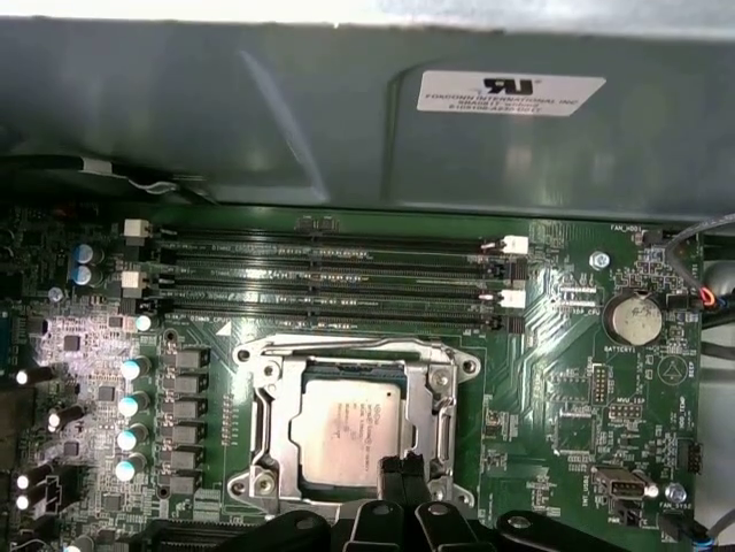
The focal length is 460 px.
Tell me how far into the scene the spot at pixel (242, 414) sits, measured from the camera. ~19.1 cm
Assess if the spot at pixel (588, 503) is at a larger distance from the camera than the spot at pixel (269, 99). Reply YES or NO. YES
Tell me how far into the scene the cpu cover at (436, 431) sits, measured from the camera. ~18.3 cm
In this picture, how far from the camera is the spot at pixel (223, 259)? ~19.1 cm
